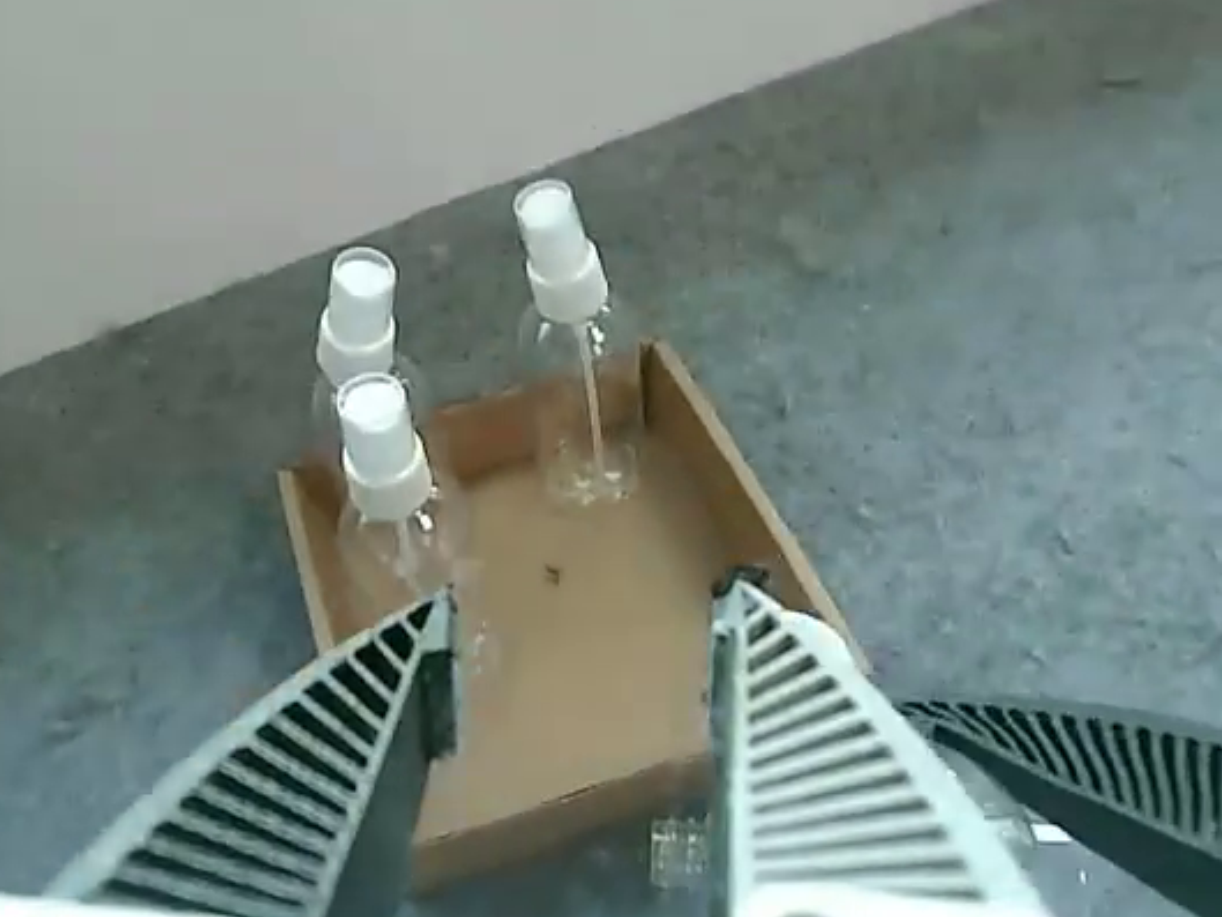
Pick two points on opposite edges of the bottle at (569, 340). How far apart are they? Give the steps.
Physical span ≈ 4.0 cm
Edges: (518, 344), (638, 337)
Span in pixels = √((638 - 518)² + (344 - 337)²) = 120 px
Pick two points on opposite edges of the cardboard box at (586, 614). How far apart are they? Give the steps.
Physical span ≈ 15.9 cm
Edges: (516, 391), (650, 814)
Span in pixels = √((650 - 516)² + (814 - 391)²) = 444 px
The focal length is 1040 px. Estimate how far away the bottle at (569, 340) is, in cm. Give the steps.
Distance = focal length × physical span / span in pixels = 1040 × 4.0 / 120 = 34.7 cm
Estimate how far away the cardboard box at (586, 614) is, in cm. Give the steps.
Distance = focal length × physical span / span in pixels = 1040 × 15.9 / 444 = 37.2 cm
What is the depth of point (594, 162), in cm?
53.0
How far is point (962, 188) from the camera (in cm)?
47.7
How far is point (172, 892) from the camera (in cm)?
8.6
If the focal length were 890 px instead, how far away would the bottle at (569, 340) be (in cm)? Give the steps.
Distance = focal length × physical span / span in pixels = 890 × 4.0 / 120 = 29.7 cm
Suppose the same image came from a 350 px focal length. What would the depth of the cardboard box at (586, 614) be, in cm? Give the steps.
Distance = focal length × physical span / span in pixels = 350 × 15.9 / 444 = 12.5 cm
